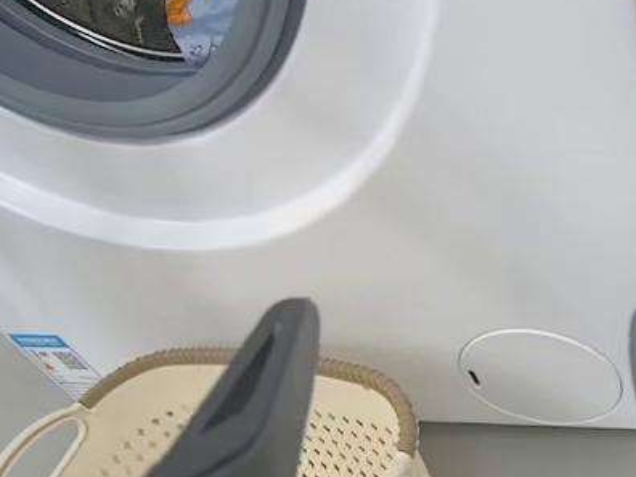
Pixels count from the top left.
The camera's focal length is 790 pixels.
**Question:** Depth reading at the spot at (363,21)? [cm] A rough figure will do.
**Answer:** 37

**Question:** Distance from the washing machine at (466,101) to the spot at (484,301)? [cm] A rough figure will do.
**Answer:** 14

**Question:** Who's closer to the camera, the spot at (4,280) or the washing machine at (466,101)?
**Answer:** washing machine at (466,101)

**Question:** What's the camera's distance to the spot at (484,301)? [cm] A rough figure will do.
**Answer:** 46

**Question:** The spot at (24,241) is how far from the camera? [cm] A rough figure will do.
**Answer:** 61

**Question:** If I'm looking through this camera, how far away is the spot at (556,259)? [cm] A rough figure will do.
**Answer:** 41

**Question:** camera to the spot at (407,299) distance pls
[cm] A rough figure will do.
**Answer:** 49

